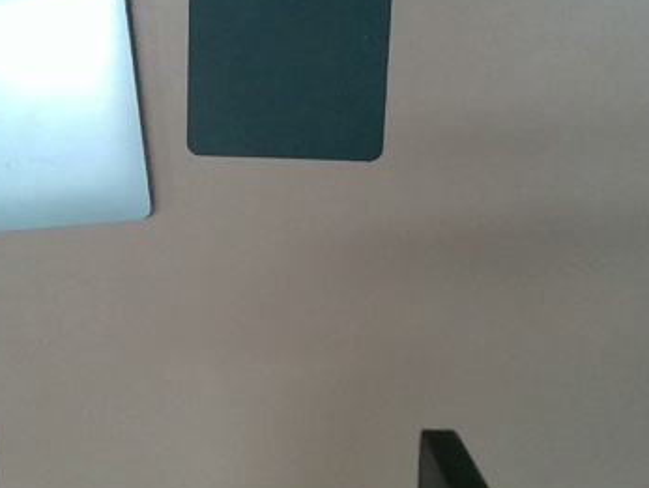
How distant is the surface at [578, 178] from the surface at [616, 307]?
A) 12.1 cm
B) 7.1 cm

A)

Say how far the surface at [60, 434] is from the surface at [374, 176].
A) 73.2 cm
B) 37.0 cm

B)

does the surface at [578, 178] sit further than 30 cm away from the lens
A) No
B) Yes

B)

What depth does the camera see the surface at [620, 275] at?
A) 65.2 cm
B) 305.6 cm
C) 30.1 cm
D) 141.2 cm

A)

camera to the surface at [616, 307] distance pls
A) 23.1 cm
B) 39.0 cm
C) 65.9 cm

C)

